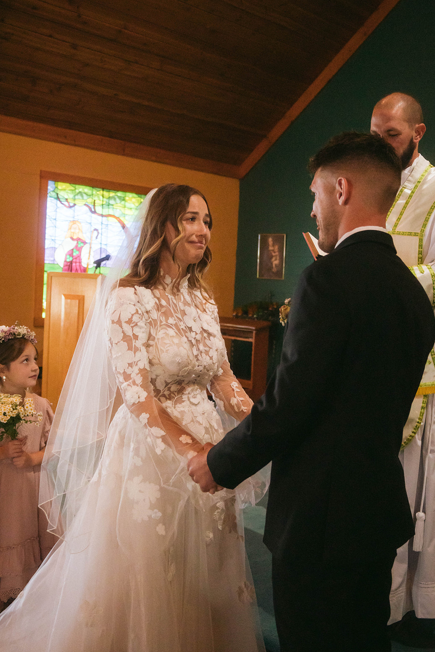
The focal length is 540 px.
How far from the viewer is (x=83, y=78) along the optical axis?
608 centimetres

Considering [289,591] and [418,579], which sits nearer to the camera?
[289,591]

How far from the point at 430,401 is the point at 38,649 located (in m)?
1.78

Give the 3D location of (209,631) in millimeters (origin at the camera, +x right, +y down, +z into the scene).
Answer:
(-28, 1034, 1820)

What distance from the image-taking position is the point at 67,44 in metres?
5.60

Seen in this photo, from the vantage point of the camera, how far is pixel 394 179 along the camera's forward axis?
1.45m

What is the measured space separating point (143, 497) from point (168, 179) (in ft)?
21.5

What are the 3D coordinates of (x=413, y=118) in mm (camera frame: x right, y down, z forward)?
(829, -878, 2285)

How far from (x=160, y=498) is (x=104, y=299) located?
756mm

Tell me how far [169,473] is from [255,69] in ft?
19.8

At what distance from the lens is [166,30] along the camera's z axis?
5.76m

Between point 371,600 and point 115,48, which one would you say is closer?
point 371,600

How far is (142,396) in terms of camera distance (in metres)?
1.81

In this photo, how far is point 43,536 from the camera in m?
2.61

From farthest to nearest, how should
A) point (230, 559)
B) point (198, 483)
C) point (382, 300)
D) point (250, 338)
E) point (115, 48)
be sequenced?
point (250, 338)
point (115, 48)
point (230, 559)
point (198, 483)
point (382, 300)

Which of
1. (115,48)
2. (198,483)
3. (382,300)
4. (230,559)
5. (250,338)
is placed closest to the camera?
(382,300)

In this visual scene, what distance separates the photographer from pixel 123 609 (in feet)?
5.72

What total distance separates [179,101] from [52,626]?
6276 millimetres

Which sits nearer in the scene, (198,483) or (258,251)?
(198,483)

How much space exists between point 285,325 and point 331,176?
4.84 meters

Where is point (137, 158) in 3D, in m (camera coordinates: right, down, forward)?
(-1.09, -2.29, 7.36)

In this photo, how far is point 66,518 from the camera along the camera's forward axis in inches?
76.4

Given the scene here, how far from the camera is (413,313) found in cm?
134
